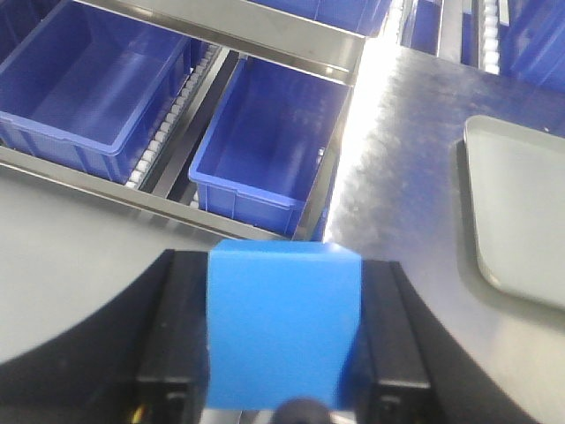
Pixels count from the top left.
**Question:** I'd like to know which is nearer the camera: the blue block at (282, 319) or point (536, 100).
**Answer:** the blue block at (282, 319)

**Question:** Distance of the shelf at (107, 187) from the lens?
**Answer:** 103.2 centimeters

**Question:** checking depth order, point (14, 159) or point (449, 96) nearer the camera?
**Answer:** point (449, 96)

**Question:** Say the depth of point (311, 111).
**Answer:** 129.6 centimeters

**Question:** How far does the camera sit from point (207, 402)?
**Answer:** 9.9 centimeters

